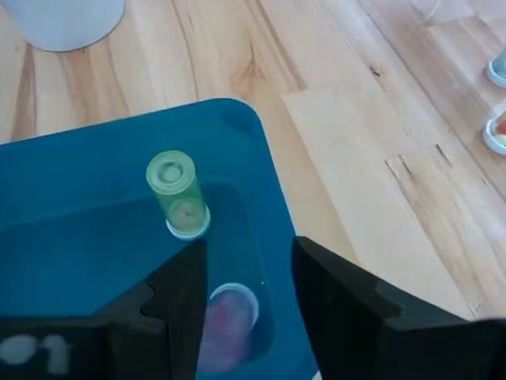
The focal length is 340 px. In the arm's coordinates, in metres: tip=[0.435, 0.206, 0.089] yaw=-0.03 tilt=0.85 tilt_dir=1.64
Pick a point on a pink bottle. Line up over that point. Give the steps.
Pink bottle: at (232, 315)
Going straight down, the gripper lands at: (259, 304)
Error right in the picture ≈ -0.015 m
Error up in the picture ≈ -0.005 m
Picture right, in the arm's axes = (cos(yaw), sin(yaw)) = (cos(-0.03), sin(-0.03)) = (1.000, -0.030)
Picture up, in the arm's axes = (-sin(yaw), cos(yaw)) = (0.030, 1.000)
Move = error right * picture right + error up * picture up = -0.015 * (1.000, -0.030) + (-0.005) * (0.030, 1.000) = (-0.015, -0.005) m
Target = tip + move = (0.435, 0.206) + (-0.015, -0.005) = (0.420, 0.201) m
Distance to move = sqrt((-0.015)^2 + (-0.005)^2) = 0.016 m
Lined up before the move (within 0.02 m)? 0.016 < 0.02, so yes
